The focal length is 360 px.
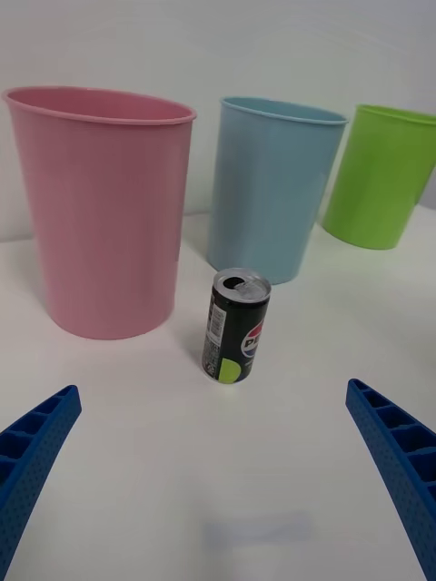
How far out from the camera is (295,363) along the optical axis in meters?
0.39

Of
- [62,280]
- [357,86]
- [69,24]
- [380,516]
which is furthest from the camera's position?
[357,86]

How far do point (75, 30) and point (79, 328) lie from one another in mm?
376

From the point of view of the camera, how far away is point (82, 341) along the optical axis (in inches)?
15.24

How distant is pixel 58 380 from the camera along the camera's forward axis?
33.7 centimetres

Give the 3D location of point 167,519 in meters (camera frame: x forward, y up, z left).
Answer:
(0.244, -0.157, 0.034)

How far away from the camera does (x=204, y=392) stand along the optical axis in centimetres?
34.2

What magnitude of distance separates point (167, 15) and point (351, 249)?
1.551 feet

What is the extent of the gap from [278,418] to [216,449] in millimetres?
67

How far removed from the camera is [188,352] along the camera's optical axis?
387 mm

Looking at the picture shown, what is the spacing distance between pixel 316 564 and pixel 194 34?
0.64m

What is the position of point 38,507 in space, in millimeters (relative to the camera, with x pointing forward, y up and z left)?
(242, -148, 122)

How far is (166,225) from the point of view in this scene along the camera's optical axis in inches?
13.55

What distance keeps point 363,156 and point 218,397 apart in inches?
19.56

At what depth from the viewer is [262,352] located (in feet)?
1.31

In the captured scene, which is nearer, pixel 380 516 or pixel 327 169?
pixel 380 516

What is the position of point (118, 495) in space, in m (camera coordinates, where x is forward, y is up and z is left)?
(0.254, -0.146, 0.070)

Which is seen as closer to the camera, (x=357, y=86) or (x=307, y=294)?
(x=307, y=294)

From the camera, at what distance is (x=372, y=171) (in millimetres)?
605

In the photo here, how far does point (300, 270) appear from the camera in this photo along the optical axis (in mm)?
571

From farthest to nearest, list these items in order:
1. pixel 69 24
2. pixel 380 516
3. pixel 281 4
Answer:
pixel 281 4, pixel 69 24, pixel 380 516

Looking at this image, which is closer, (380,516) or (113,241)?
(380,516)

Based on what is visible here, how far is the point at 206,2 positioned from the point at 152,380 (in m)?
0.53
